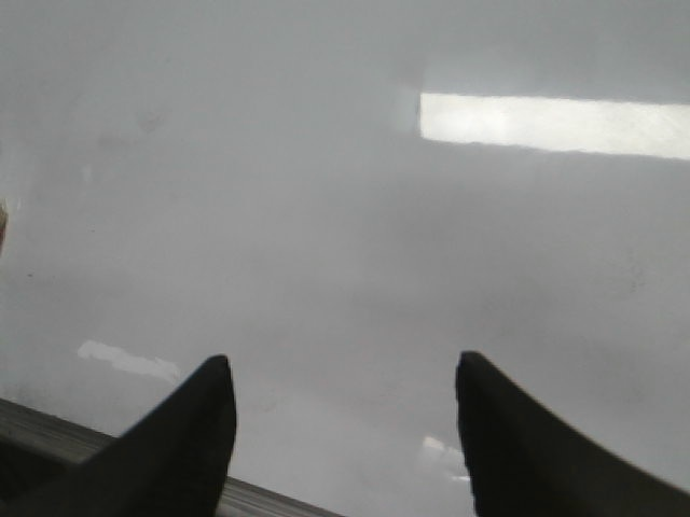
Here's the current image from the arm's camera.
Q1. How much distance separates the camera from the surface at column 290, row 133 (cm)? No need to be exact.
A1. 29 centimetres or so.

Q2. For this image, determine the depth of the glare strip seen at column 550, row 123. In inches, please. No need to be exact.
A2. I'd estimate 10 inches.

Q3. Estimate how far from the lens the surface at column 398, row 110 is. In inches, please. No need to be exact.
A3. The camera is 11 inches from the surface at column 398, row 110.

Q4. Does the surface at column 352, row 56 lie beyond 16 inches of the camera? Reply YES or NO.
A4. NO.

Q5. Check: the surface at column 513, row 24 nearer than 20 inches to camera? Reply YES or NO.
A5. YES.

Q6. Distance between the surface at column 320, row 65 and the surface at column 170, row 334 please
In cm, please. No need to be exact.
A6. 17 centimetres

